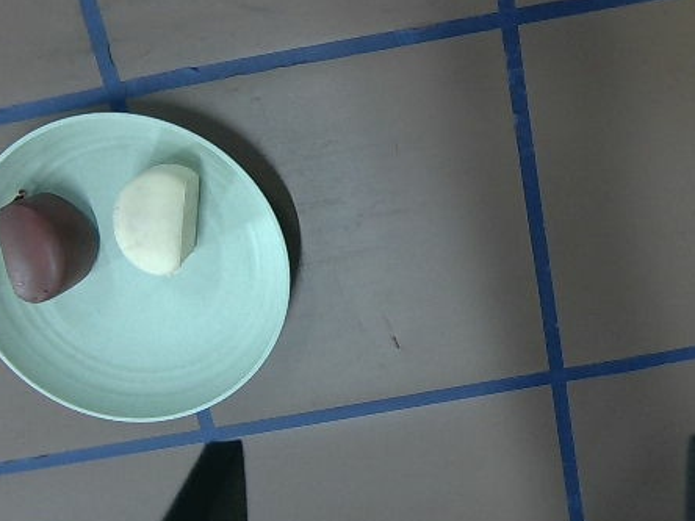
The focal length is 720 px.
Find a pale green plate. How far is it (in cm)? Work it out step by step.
Location: (130, 346)
Edges: (125, 114), (125, 420)
Size in the image = 420 - 114 = 306 px
True size ≈ 19.7 cm
Distance = focal length * true size / size in the image = 720 * 19.7 / 306 = 46.4 cm
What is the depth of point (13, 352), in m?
0.454
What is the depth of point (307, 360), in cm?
48.1
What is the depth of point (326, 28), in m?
0.429
